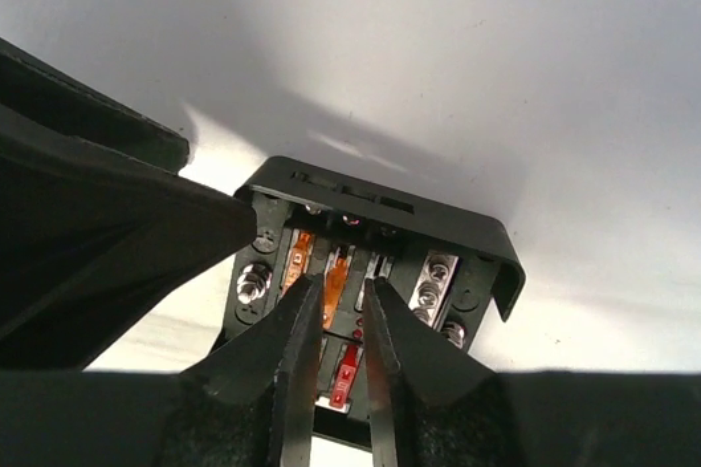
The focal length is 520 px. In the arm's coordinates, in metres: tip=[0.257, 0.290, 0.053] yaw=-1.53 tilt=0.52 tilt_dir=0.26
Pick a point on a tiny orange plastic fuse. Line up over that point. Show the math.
Tiny orange plastic fuse: pixel (300, 250)
Spot straight below the gripper: (339, 268)
Gap right in the picture ≈ -0.012 m
Gap up in the picture ≈ 0.006 m
Picture right, in the arm's axes = (cos(yaw), sin(yaw)) = (cos(-1.53), sin(-1.53)) = (0.041, -0.999)
Picture up, in the arm's axes = (-sin(yaw), cos(yaw)) = (0.999, 0.041)
Move = gap right × picture right + gap up × picture up = -0.012 × (0.041, -0.999) + 0.006 × (0.999, 0.041) = (0.006, 0.012) m
New position = tip + move = (0.257, 0.290) + (0.006, 0.012) = (0.263, 0.302) m
Length of the move = √(0.006² + 0.012²) = 0.013 m
Lined up before moving (within 0.02 m)? 0.013 < 0.02, so yes
